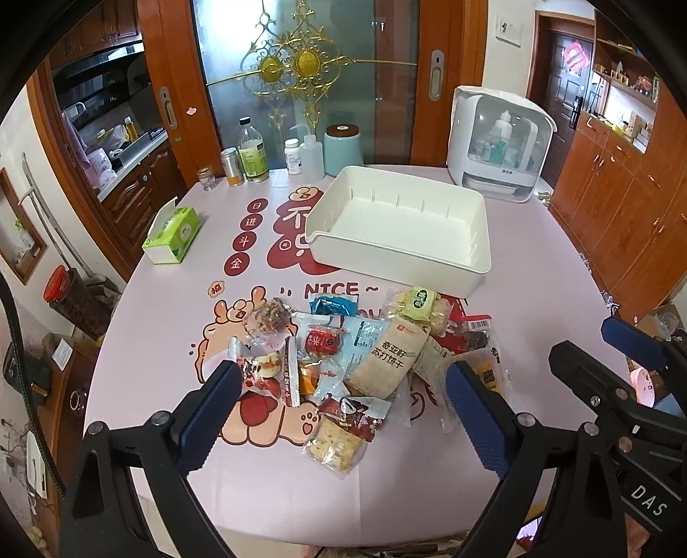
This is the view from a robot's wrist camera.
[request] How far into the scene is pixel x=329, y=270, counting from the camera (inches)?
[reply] Approx. 18.9 in.
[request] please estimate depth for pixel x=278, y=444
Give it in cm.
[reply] Approx. 30.2 cm.
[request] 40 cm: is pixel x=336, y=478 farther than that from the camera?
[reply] Nope.
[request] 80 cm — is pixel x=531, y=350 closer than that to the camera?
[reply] Yep.
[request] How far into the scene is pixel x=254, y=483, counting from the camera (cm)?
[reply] Approx. 26.7 cm.
